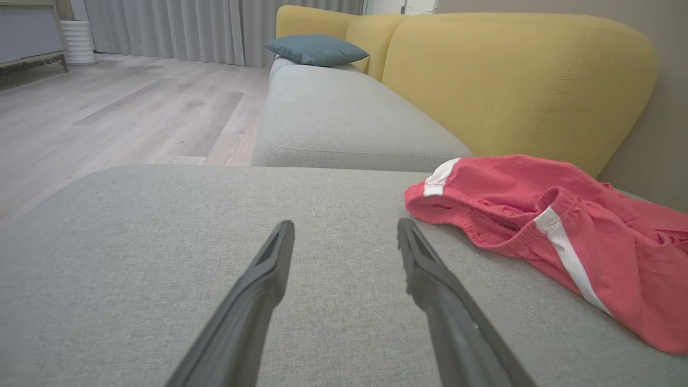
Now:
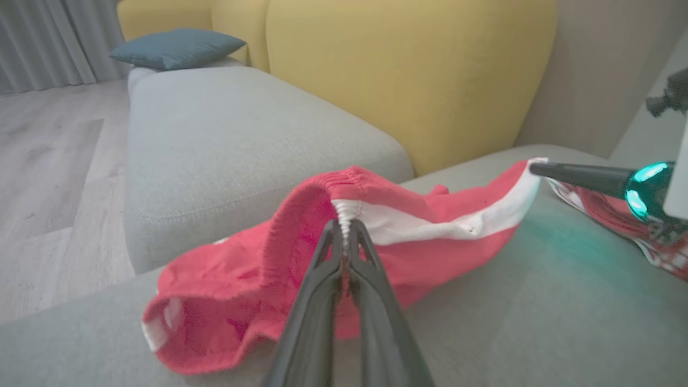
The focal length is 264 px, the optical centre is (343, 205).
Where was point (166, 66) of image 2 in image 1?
[303, 61]
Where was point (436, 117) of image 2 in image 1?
[510, 136]
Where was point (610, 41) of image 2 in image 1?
out of view
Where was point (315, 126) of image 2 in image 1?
[403, 121]
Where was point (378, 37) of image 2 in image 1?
[479, 63]
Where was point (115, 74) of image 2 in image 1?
[259, 63]
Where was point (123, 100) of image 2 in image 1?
[260, 83]
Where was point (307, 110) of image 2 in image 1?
[401, 111]
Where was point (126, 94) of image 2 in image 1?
[266, 77]
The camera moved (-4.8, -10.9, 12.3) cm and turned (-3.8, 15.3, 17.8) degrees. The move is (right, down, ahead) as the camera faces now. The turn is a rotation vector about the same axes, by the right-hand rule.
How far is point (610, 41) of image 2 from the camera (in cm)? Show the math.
Same point in image 1: out of view, so can't triangulate
Depth: about 51.3 cm
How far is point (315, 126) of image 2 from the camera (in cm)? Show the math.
Same point in image 1: (403, 121)
Lens distortion: small
Corrected for the turn = (403, 121) rotated by (3.8, -15.3, -17.8) degrees = (302, 99)
Shift in y = 99 - 126 = -27 px
Pixels from centre = 99 - 205 = -106 px
Depth = (focal length * move down - pixels from centre * move ahead) / shift = (264 * (-10.9) - (-106) * 12.3) / (-27) = (-2877.6 - (-1303.8)) / (-27) = -1573.8 / (-27) = 58.3 cm
